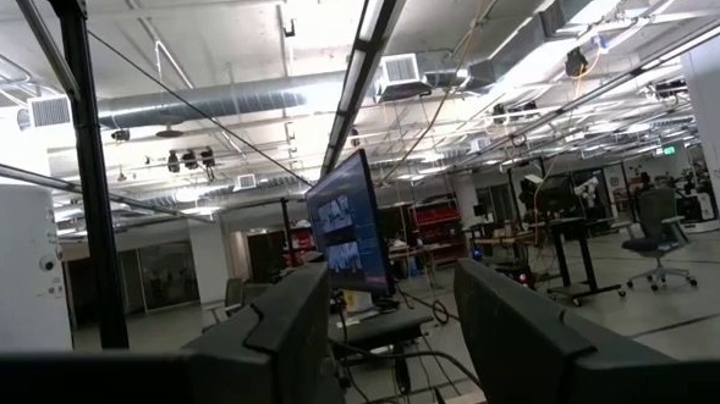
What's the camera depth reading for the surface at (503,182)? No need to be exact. That's 5.6 m.
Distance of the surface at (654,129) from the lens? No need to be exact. Around 5.7 m.
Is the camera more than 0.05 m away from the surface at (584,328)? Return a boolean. True
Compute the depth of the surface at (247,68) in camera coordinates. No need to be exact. Somewhere near 3.7 m.
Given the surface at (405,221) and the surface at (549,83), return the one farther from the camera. The surface at (405,221) sits farther back.
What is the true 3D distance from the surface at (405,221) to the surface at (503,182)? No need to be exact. 1.5 m
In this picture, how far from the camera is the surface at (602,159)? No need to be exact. That's 5.6 m.
